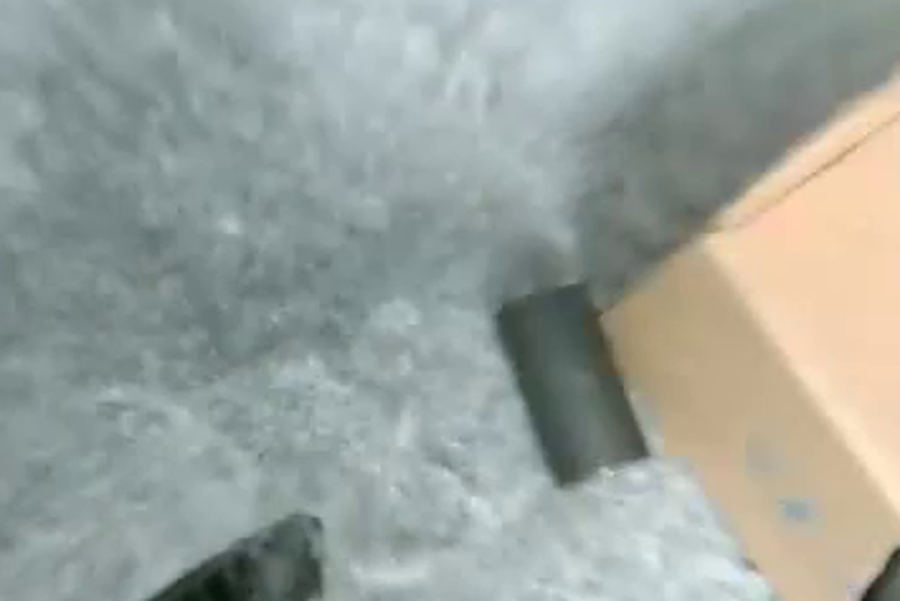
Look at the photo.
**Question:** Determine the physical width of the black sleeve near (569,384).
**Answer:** About 0.7 inches

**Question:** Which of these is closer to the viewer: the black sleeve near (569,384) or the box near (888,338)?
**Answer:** The black sleeve

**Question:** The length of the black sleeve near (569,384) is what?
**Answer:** About 1.3 inches

